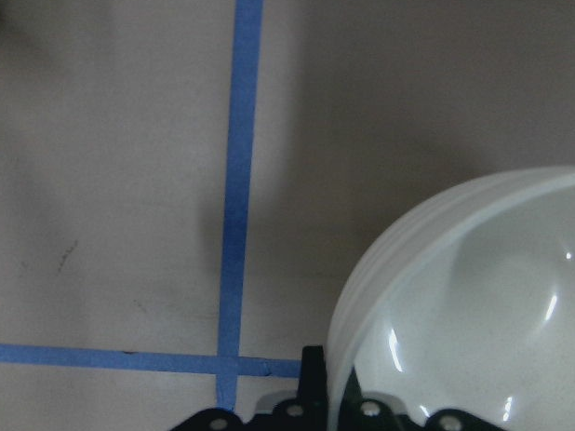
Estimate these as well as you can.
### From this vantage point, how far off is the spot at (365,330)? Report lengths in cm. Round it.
13 centimeters

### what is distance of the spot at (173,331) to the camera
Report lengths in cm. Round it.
20 centimeters

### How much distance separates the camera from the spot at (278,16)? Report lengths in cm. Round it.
16 centimeters

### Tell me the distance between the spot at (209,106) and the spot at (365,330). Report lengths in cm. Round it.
10 centimeters

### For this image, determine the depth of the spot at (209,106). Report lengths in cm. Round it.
17 centimeters

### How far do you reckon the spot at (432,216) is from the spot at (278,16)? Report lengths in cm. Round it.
9 centimeters

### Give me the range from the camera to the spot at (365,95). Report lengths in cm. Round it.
17 centimeters

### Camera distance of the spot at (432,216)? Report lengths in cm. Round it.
16 centimeters

